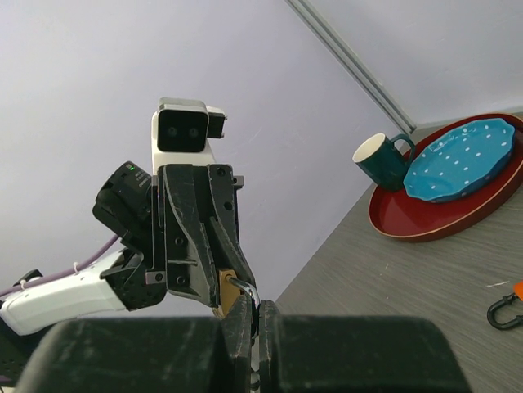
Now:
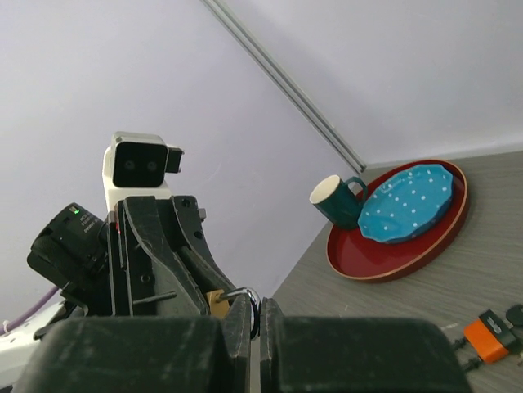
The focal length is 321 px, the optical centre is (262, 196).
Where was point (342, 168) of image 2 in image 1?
[390, 128]
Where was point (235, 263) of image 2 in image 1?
[276, 223]
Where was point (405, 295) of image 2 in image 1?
[451, 254]
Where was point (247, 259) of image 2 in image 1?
[288, 221]
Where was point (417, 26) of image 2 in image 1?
out of view
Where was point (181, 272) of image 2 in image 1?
moved
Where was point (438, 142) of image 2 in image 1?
[500, 94]
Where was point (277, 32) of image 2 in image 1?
out of view
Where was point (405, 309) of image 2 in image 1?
[450, 267]
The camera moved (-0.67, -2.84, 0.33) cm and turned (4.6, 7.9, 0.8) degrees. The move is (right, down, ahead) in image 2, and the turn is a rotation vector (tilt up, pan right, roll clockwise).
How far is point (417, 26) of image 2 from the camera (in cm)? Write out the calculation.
Same point in image 1: out of view, so can't triangulate
Estimated depth ≈ 45.5 cm
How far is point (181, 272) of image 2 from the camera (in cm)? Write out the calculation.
Same point in image 1: it moved, so can't triangulate
Estimated depth ≈ 18.3 cm
